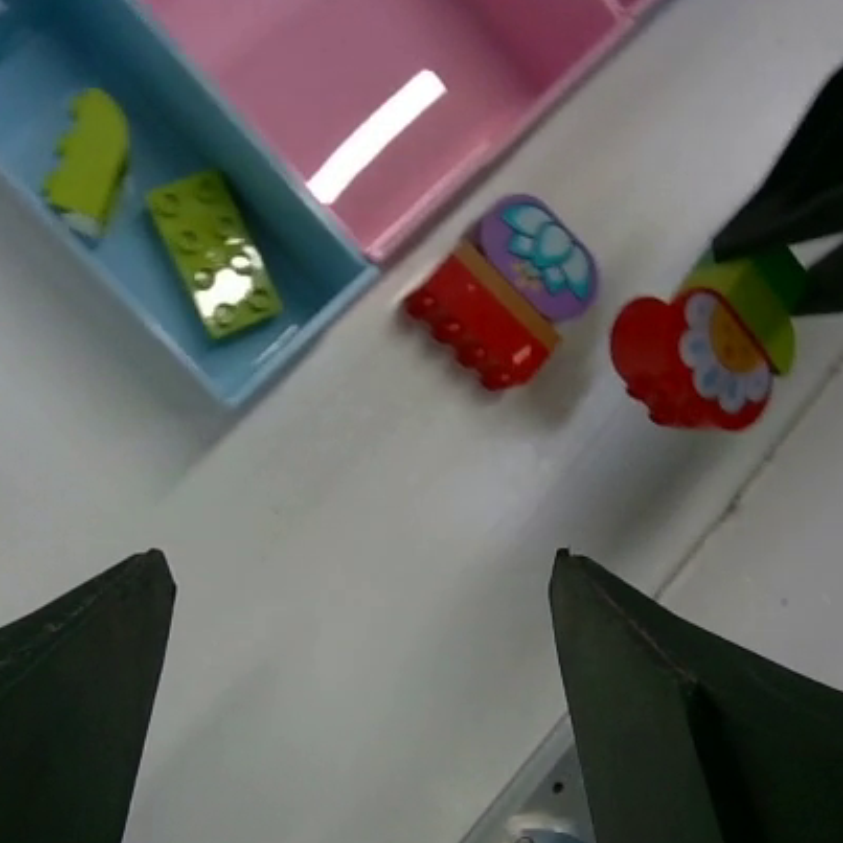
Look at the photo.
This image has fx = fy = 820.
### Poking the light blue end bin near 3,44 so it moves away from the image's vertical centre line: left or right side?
right

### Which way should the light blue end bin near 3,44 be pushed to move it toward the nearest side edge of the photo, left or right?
left

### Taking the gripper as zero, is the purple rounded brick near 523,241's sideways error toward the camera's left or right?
right

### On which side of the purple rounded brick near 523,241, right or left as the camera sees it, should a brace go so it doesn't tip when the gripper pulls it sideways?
left

